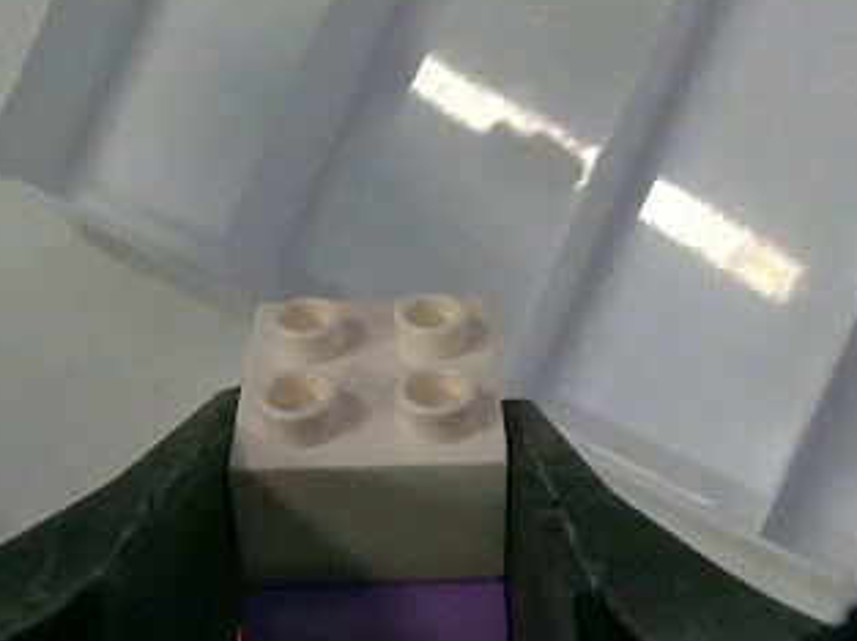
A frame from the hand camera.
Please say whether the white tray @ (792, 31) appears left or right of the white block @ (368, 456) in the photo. right
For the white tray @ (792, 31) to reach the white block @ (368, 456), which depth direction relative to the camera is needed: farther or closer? closer
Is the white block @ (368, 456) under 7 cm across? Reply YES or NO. YES.
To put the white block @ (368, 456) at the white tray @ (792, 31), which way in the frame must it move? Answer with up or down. up
